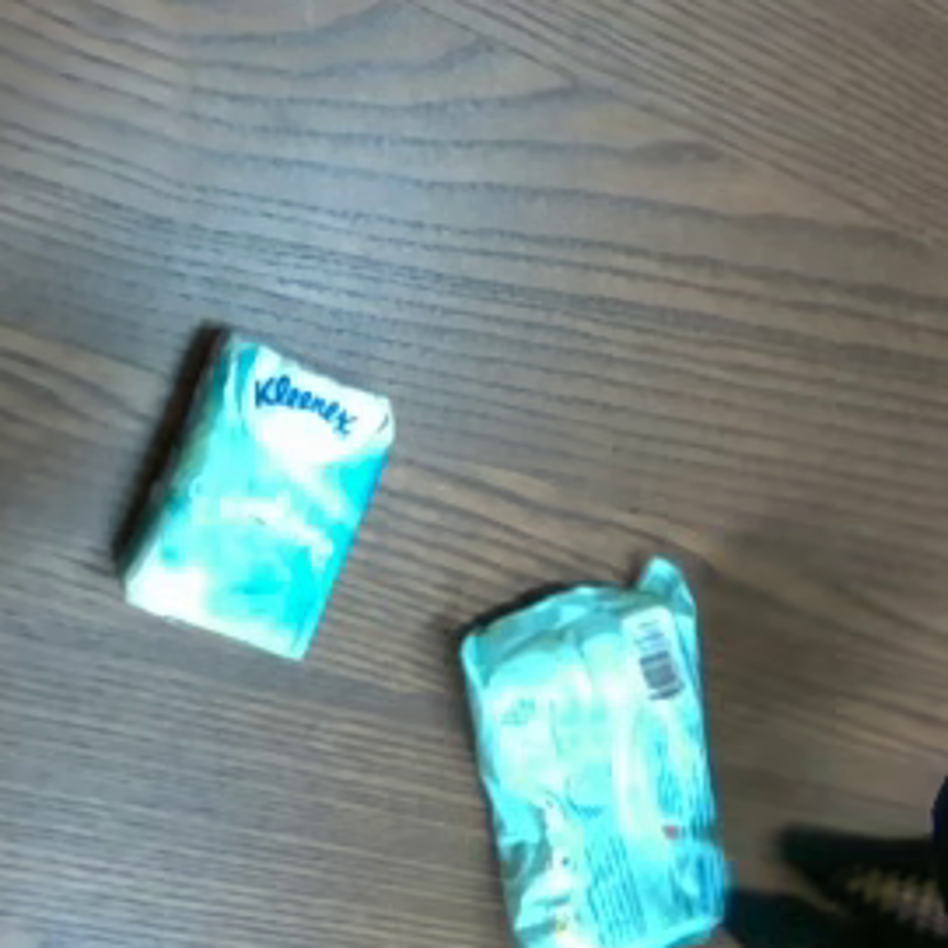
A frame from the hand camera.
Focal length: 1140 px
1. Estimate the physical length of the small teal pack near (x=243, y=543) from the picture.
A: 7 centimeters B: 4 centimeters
A
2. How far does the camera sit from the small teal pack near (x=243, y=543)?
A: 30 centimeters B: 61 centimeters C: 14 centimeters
A
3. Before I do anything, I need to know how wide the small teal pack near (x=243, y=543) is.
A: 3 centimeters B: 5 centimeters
B
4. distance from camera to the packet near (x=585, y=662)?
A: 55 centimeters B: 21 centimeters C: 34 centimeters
C
